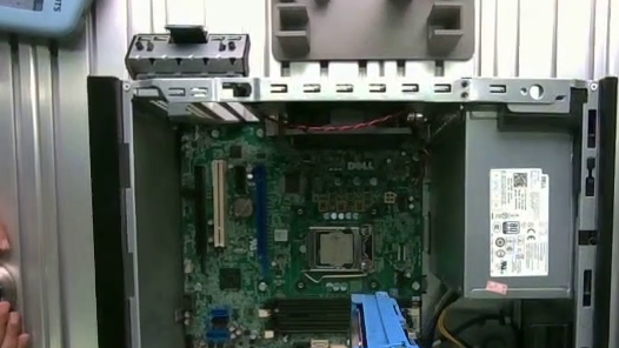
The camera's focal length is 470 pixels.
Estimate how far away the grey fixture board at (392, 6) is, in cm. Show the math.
Real size: about 20.2 cm
Endpoints: (272, 6), (473, 6)
Size in the image = 473 - 272 = 201 px
Distance from the camera = focal length * real size / size in the image = 470 * 20.2 / 201 = 47.2 cm
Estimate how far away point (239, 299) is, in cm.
47.3
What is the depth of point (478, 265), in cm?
33.4
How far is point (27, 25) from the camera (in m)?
0.44
